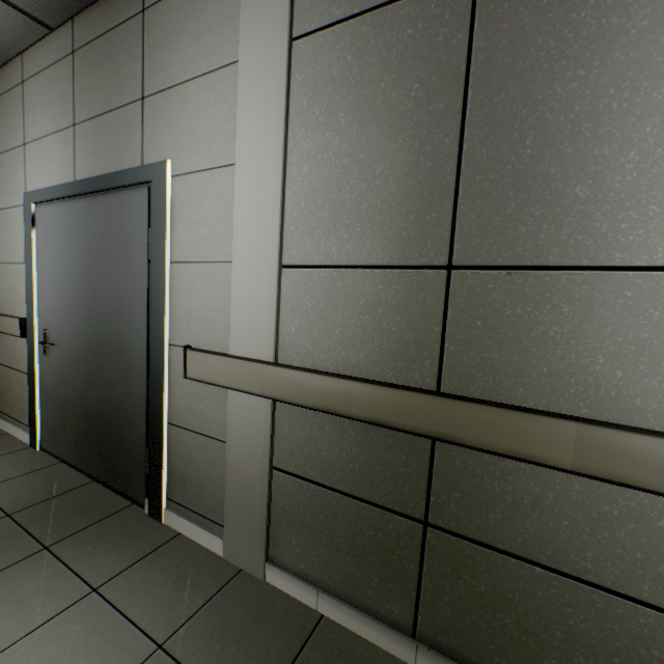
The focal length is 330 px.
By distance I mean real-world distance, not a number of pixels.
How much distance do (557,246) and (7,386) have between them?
14.7 feet

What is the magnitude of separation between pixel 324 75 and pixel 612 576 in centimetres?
211

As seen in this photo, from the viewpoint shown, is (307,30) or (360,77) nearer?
(360,77)

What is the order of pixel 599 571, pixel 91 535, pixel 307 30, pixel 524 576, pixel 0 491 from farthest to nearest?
pixel 0 491 > pixel 91 535 > pixel 307 30 > pixel 524 576 > pixel 599 571

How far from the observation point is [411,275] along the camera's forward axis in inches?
50.8

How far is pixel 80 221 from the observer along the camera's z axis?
7.81 ft

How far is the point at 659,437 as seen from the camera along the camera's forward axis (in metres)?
0.93

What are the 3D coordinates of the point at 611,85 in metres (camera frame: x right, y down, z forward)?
(0.82, -0.73, 0.98)

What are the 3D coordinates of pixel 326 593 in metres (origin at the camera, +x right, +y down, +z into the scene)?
(-0.03, 1.22, 1.54)

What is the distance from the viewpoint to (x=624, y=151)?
972 mm

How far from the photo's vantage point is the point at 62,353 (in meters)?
2.61

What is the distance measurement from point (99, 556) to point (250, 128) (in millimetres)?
2373

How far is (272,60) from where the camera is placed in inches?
59.5

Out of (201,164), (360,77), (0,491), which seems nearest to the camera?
(360,77)

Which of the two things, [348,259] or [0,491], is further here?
[0,491]

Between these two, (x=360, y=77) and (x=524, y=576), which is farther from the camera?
(x=360, y=77)

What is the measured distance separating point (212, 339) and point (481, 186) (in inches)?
57.8

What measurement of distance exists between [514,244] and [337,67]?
1040 millimetres

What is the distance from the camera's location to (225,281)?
1.76 m

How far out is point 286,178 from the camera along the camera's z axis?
1544 millimetres

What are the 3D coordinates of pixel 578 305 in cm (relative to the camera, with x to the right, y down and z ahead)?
(77, -8, 104)

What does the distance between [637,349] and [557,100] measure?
0.80m

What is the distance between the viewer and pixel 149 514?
2.15 m
